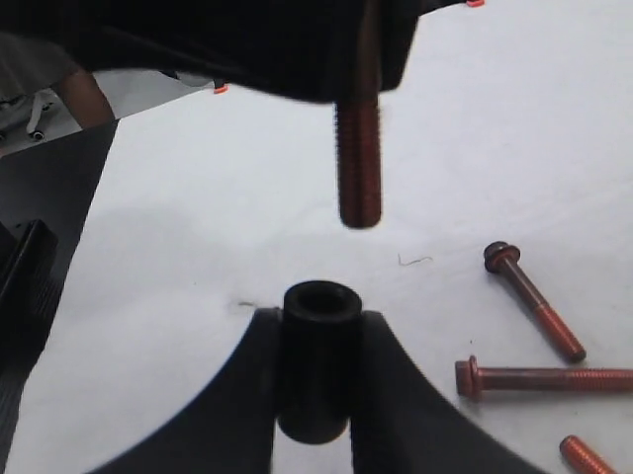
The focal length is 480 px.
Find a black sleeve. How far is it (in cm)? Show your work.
Pixel: (316, 363)
Edge pixels: (311, 444), (327, 280)
Size in pixels = √((327 − 311)² + (444 − 280)²) = 165 px
Physical size ≈ 3.7 cm
Distance = focal length × physical size ÷ size in pixels = 480 × 3.7 ÷ 165 = 10.8 cm
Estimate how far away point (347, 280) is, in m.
0.30
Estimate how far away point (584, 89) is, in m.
0.39
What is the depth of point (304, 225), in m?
0.35
